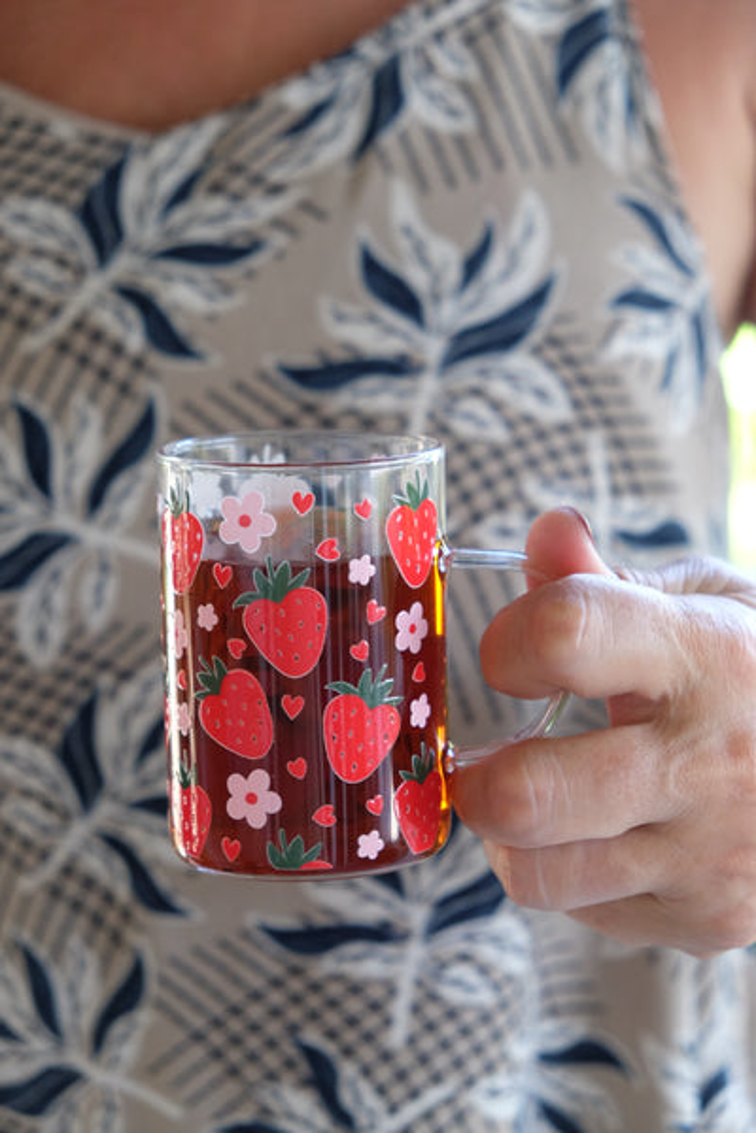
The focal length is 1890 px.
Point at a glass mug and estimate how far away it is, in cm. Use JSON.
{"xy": [307, 650], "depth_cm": 44.7}
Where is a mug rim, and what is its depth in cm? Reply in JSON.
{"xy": [273, 437], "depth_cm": 51.2}
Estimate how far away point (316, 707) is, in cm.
45.0
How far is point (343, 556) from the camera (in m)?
0.448
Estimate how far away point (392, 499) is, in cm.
45.4
